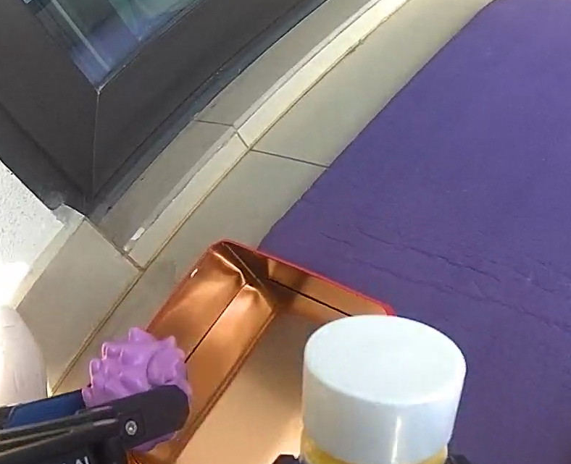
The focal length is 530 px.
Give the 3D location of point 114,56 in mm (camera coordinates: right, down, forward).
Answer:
(-221, -231, 646)

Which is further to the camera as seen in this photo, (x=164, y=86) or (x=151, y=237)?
(x=164, y=86)

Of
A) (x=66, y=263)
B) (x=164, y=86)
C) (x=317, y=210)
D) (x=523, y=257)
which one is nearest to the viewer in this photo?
(x=523, y=257)

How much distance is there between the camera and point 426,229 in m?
0.41

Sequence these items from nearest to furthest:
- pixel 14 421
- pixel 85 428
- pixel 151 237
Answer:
1. pixel 85 428
2. pixel 14 421
3. pixel 151 237

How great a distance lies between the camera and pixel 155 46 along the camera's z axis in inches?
25.25

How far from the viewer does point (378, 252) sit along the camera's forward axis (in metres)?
0.42

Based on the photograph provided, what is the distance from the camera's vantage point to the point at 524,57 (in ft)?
1.67

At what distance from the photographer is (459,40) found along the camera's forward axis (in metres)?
0.58

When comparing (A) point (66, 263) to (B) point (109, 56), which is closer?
(A) point (66, 263)

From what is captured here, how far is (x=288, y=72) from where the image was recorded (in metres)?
0.67

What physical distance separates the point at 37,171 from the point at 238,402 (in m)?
0.38

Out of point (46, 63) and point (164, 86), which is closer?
point (46, 63)

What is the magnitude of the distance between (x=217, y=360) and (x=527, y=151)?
0.31m

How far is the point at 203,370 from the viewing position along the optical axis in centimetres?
42.8

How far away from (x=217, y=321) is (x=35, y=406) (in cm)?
23.5

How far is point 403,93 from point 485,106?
101 mm

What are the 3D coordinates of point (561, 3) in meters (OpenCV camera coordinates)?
(0.314, -0.297, 0.557)

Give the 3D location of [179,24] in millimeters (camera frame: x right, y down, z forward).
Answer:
(-142, -269, 653)

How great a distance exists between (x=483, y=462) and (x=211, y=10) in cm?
62.5

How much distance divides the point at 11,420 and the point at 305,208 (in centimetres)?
34.3

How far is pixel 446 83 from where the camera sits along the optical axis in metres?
0.53

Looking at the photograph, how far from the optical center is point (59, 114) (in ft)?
1.91
